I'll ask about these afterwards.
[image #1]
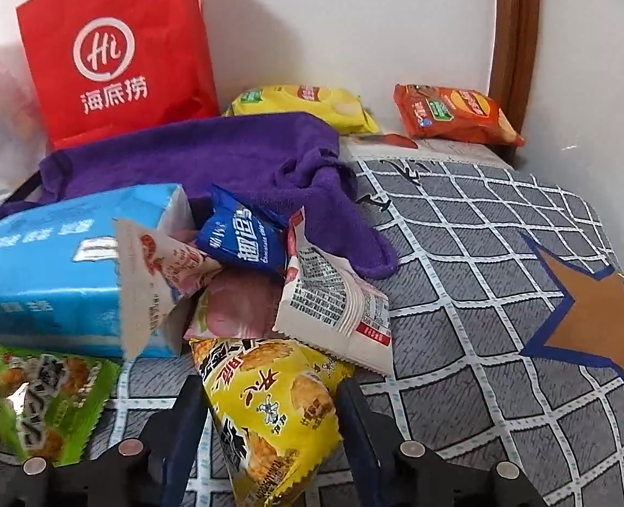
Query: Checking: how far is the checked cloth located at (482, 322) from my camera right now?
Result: About 166 millimeters
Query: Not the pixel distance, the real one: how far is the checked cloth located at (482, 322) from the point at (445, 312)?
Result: About 23 millimeters
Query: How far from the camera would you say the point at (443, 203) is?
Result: About 264 millimeters
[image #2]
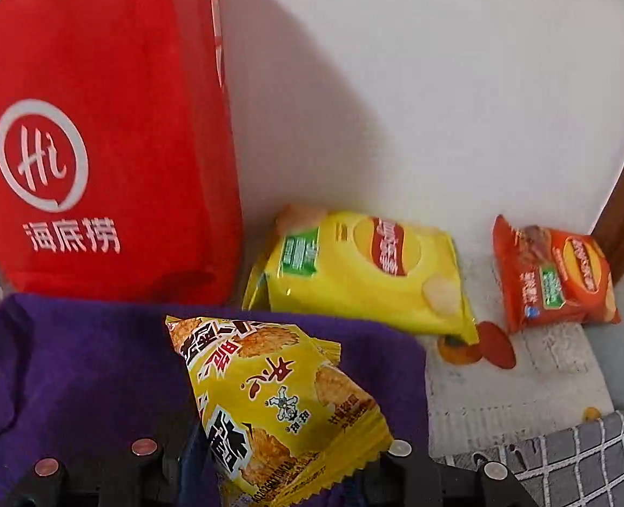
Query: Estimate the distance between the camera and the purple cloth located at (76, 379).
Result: About 193 millimeters
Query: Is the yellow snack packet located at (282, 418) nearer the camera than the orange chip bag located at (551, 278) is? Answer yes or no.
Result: Yes
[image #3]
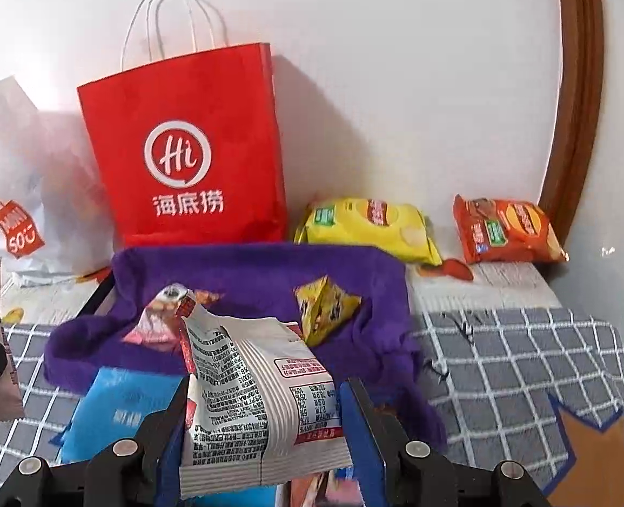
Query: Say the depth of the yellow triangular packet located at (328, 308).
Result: About 295 millimeters
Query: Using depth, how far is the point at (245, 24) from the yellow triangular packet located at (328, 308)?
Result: About 369 millimeters
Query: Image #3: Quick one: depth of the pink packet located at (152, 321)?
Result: About 272 millimeters
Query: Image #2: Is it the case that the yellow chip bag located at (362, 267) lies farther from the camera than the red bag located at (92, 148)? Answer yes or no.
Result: Yes
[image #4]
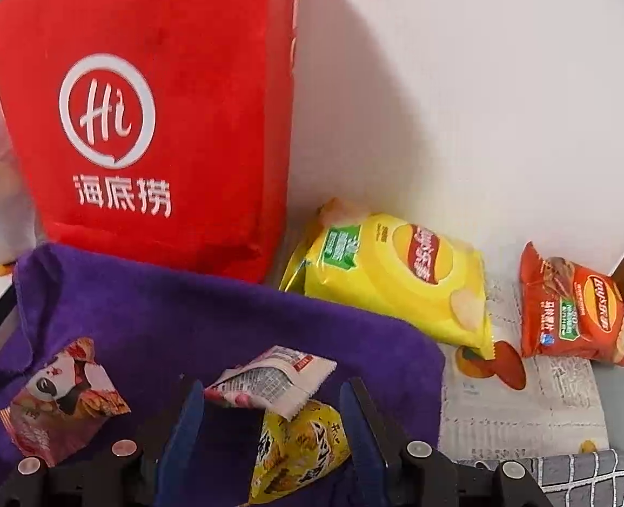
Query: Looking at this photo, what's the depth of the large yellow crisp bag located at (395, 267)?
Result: About 262 millimeters
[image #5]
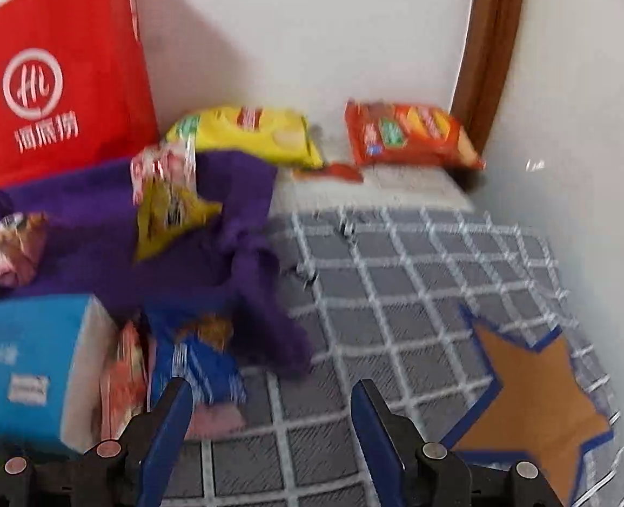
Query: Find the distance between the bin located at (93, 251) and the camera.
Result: About 250 millimeters
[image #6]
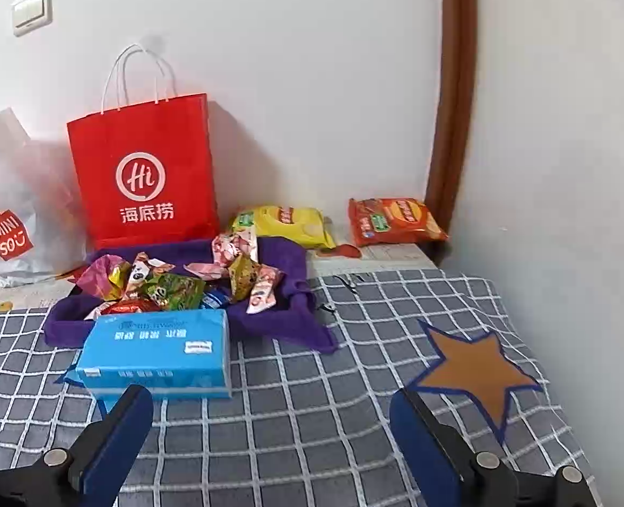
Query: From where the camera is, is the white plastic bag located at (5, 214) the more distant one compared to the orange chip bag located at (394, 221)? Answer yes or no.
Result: No
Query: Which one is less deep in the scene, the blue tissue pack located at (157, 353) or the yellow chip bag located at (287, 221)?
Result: The blue tissue pack
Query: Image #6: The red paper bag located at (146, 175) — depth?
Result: About 478 millimeters
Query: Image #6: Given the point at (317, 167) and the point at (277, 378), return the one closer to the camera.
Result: The point at (277, 378)
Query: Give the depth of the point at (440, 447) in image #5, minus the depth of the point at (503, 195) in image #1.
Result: -218 millimeters
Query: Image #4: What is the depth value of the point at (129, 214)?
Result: About 225 millimeters
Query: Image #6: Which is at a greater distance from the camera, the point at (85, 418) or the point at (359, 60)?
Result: The point at (359, 60)
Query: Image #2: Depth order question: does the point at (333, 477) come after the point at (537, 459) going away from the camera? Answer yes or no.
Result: No
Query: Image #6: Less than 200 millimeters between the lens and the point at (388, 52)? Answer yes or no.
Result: No
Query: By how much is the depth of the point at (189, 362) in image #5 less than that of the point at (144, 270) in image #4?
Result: 81 millimeters
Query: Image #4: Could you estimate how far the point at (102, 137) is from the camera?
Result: About 186 millimeters
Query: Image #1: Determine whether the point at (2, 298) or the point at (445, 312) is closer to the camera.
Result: The point at (2, 298)
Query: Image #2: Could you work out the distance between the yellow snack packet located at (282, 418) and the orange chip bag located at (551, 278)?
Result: About 321 millimeters
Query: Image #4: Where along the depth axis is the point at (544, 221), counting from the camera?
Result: About 304 millimeters
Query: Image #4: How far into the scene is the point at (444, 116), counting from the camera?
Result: About 260 millimeters
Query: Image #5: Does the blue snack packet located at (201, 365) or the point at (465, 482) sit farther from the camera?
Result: The blue snack packet located at (201, 365)
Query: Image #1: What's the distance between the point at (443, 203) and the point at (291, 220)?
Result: About 161 millimeters
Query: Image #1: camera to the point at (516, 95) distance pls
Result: About 444 millimeters
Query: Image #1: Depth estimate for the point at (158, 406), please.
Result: About 128 millimeters
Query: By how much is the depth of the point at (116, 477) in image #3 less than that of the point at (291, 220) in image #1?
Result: 106 millimeters
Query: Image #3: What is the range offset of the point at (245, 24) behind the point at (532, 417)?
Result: About 132 millimeters
